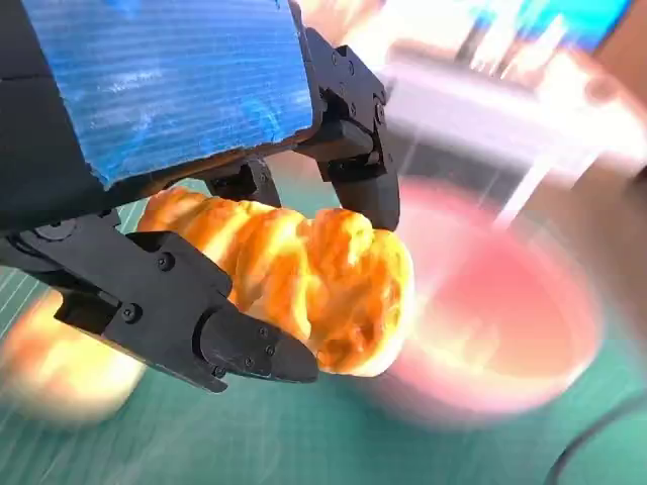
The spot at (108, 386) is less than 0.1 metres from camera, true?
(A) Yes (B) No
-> B
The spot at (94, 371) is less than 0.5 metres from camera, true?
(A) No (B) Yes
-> B
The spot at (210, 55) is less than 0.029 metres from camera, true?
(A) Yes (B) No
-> B
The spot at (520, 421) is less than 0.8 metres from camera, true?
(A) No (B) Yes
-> B
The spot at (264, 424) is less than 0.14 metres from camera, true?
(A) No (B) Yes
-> A
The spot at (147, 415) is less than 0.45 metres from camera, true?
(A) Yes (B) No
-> A
